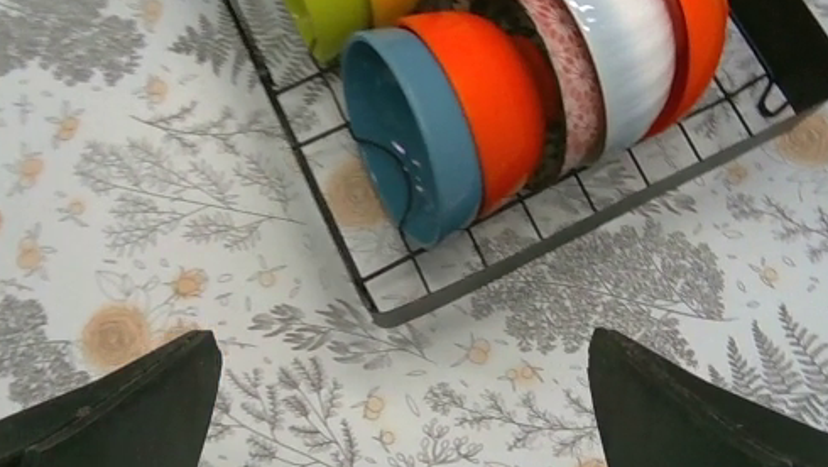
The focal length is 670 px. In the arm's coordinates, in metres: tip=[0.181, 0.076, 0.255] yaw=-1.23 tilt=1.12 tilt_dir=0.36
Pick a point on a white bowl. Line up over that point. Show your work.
White bowl: at (615, 5)
Where the gripper would land: (426, 396)
Offset right in the picture ~ 0.088 m
Offset up in the picture ~ 0.165 m
Picture right, in the arm's axes = (cos(yaw), sin(yaw)) = (cos(-1.23), sin(-1.23)) = (0.334, -0.942)
Picture up, in the arm's axes = (-sin(yaw), cos(yaw)) = (0.942, 0.334)
Move = offset right * picture right + offset up * picture up = 0.088 * (0.334, -0.942) + 0.165 * (0.942, 0.334) = (0.185, -0.028) m
Target = tip + move = (0.181, 0.076) + (0.185, -0.028) = (0.366, 0.048) m
Distance to move = sqrt(0.185**2 + (-0.028)**2) = 0.187 m
Lined up to begin with (within 0.02 m)? 0.187 >= 0.02, so no
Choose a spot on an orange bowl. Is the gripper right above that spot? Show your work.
Orange bowl: at (492, 73)
Where the gripper would land: (426, 396)
Offset right in the picture ~ 0.033 m
Offset up in the picture ~ 0.139 m
Picture right, in the arm's axes = (cos(yaw), sin(yaw)) = (cos(-1.23), sin(-1.23)) = (0.334, -0.942)
Picture up, in the arm's axes = (-sin(yaw), cos(yaw)) = (0.942, 0.334)
Move = offset right * picture right + offset up * picture up = 0.033 * (0.334, -0.942) + 0.139 * (0.942, 0.334) = (0.142, 0.015) m
Target = tip + move = (0.181, 0.076) + (0.142, 0.015) = (0.323, 0.091) m
Distance to move = sqrt(0.142**2 + 0.015**2) = 0.143 m
Lined up (within 0.02 m)? 0.143 >= 0.02, so no
